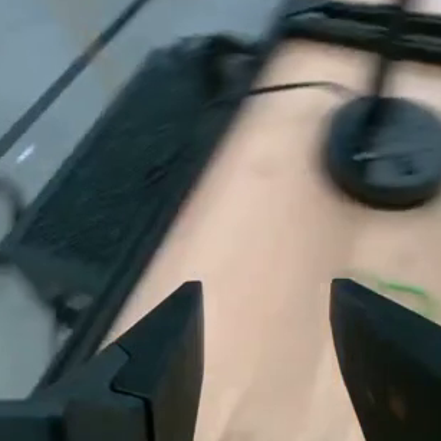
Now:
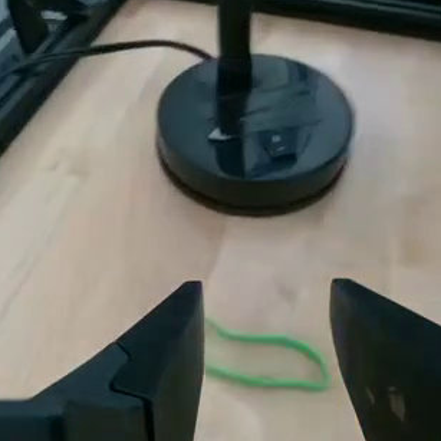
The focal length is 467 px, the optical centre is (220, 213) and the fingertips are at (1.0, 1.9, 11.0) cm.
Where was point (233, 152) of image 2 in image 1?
[371, 167]
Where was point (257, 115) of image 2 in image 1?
[389, 142]
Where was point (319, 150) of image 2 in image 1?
[431, 169]
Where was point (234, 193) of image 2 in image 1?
[372, 194]
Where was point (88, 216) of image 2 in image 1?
[276, 204]
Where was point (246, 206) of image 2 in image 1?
[380, 203]
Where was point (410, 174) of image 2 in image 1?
out of view
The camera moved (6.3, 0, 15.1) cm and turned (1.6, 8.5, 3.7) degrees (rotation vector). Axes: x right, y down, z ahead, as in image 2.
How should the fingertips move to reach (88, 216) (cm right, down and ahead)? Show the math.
In image 1: (276, 204)
Lens distortion: small
With the camera's turn undone = (276, 204) rotated by (-1.6, -8.5, -3.7) degrees = (206, 216)
Disparity in x = 206 - 88 = 118 px
Pixels from centre = 206 - 220 = -14 px
Depth = (focal length * move right - pixels from centre * move ahead) / disparity = (467 * 6.3 - (-14) * 15.1) / 118 = (2942.1 - (-211.4)) / 118 = 3153.5 / 118 = 26.7 cm
Right of the camera = (x - centre x) * depth / focal length = (88 - 220) * 26.7 / 467 = -7.5 cm
Down from the camera = (y - centre y) * depth / focal length = (216 - 213) * 26.7 / 467 = 0.2 cm
From the fingertips = (right, down, depth) - fingertips = (-7.5, 0.2, 26.7) - (1.0, 1.9, 11.0) = (-8.5, -1.7, 15.7) cm
Between the fingers? no
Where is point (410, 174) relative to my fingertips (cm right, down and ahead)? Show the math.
In image 1: out of view, so can't triangulate
Depth ≈ 29.3 cm
Right of the camera = (x - centre x) * depth / focal length = (410 - 220) * 29.3 / 467 = 11.9 cm
Down from the camera = (y - centre y) * depth / focal length = (174 - 213) * 29.3 / 467 = -2.4 cm
From the fingertips = (right, down, depth) - fingertips = (11.9, -2.4, 29.3) - (1.0, 1.9, 11.0) = (10.9, -4.3, 18.3) cm
Between the fingers? no
